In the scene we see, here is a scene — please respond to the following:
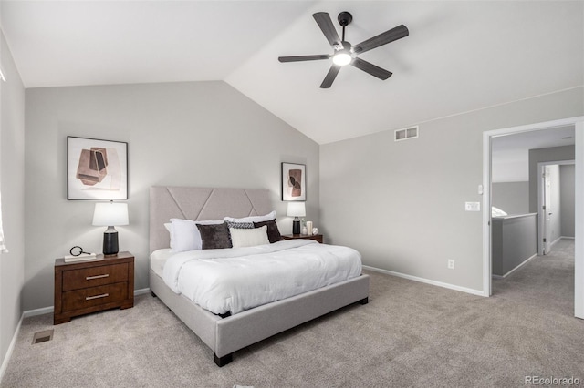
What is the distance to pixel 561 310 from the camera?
3250 millimetres

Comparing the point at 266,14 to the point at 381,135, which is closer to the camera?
the point at 266,14

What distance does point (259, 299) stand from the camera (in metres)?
2.42

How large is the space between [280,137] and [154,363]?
4.09 m

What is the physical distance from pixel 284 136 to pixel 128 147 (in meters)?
2.68

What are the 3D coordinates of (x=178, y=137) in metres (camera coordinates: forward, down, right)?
(4.18, -0.83, -1.66)

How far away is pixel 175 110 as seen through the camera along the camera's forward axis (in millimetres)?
4152

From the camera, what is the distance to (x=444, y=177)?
4.15 m

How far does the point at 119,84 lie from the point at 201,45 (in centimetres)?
137

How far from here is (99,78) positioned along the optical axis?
3.37m

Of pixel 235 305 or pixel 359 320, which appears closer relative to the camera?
pixel 235 305

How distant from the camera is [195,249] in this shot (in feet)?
11.5

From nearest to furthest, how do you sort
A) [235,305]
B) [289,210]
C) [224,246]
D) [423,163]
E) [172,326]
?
[235,305], [172,326], [224,246], [423,163], [289,210]

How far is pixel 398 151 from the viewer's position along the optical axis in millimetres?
4730

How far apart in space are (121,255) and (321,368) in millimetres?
2588

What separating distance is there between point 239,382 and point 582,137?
13.4 feet

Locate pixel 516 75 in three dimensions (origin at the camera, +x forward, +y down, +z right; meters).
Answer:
(3.12, -1.30, 2.44)

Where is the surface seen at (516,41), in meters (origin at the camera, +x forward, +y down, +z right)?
(2.74, -1.46, 2.15)

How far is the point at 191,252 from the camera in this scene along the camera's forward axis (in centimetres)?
314

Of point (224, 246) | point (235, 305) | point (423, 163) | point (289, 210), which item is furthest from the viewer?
point (289, 210)

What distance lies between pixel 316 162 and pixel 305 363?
14.3ft

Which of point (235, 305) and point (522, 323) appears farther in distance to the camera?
point (522, 323)

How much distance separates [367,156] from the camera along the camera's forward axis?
5195 mm
